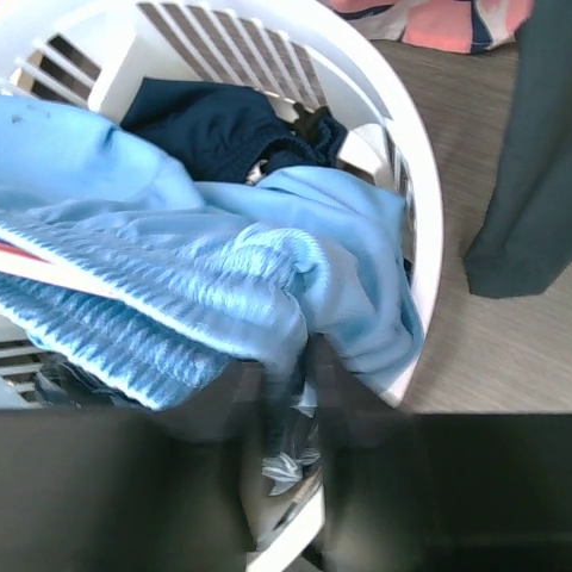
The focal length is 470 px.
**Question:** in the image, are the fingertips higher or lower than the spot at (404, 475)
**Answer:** higher

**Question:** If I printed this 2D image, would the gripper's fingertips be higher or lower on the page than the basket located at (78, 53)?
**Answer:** lower

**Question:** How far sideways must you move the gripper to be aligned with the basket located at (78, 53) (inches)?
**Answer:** 7.1 inches left

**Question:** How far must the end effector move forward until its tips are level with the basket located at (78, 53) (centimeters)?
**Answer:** 30.4 centimeters

